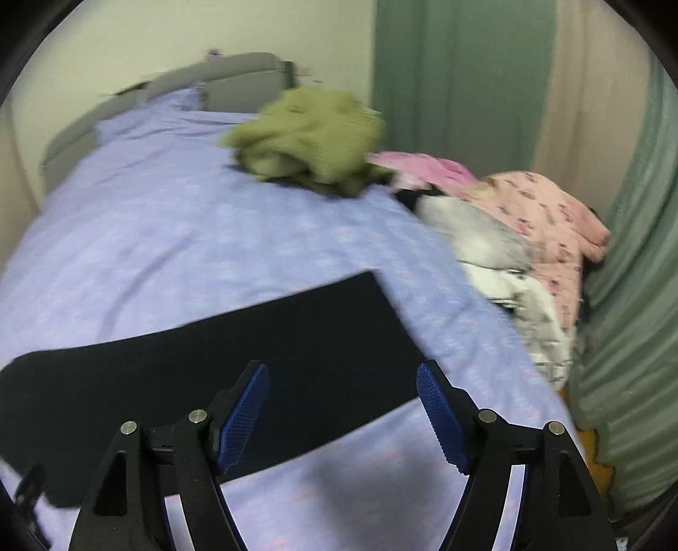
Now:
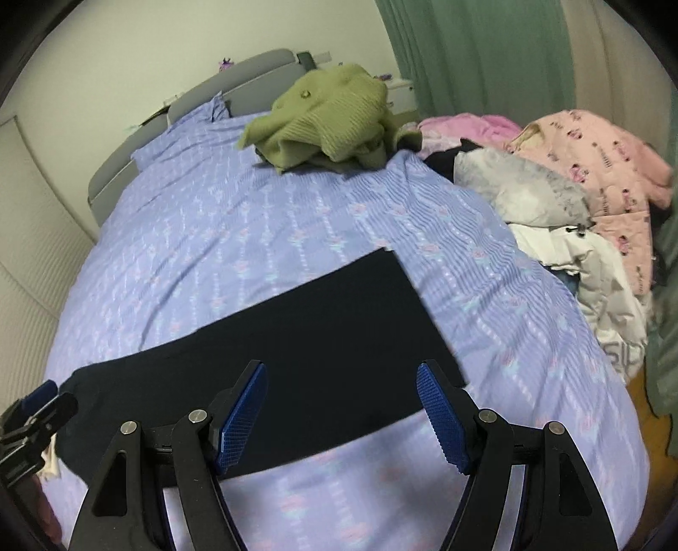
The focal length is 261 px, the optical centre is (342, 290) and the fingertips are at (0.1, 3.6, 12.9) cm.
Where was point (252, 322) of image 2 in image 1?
[243, 324]
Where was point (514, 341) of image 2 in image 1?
[471, 353]
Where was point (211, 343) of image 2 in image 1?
[197, 341]
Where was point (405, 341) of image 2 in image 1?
[389, 348]
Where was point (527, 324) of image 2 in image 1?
[480, 341]
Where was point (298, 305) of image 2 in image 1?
[289, 312]
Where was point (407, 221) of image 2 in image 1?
[386, 250]
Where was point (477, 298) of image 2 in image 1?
[442, 319]
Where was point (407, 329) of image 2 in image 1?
[390, 338]
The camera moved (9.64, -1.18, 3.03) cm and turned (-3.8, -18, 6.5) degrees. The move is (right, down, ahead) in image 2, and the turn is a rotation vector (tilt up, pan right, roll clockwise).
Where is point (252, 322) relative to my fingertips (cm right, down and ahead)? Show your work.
Match in image 1: (243, 324)
Lens distortion: small
Corrected for the turn = (243, 324) rotated by (3.8, 18, -6.5) degrees = (333, 311)
Disparity in x = 333 - 252 = 81 px
Pixels from centre = 333 - 342 = -9 px
Depth = (focal length * move right - pixels from centre * move ahead) / disparity = (261 * 9.64 - (-9) * 3.03) / 81 = (2516.04 - (-27.27)) / 81 = 2543.31 / 81 = 31.4 cm
Right of the camera ~ -11.3 cm
Down from the camera ~ 4.0 cm
From the fingertips = (right, down, depth) - fingertips = (-11.3, 4.0, 31.4) - (0.1, 3.6, 12.9) = (-11.4, 0.4, 18.5) cm
Between the fingers? no
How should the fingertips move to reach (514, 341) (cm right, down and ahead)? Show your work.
Match in image 1: (471, 353)
Lens distortion: too large to triangulate
Depth by eye ~ 22.2 cm
Right of the camera ~ 17.7 cm
Down from the camera ~ 5.2 cm
From the fingertips = (right, down, depth) - fingertips = (17.7, 5.2, 22.2) - (0.1, 3.6, 12.9) = (17.6, 1.6, 9.3) cm
Between the fingers? no
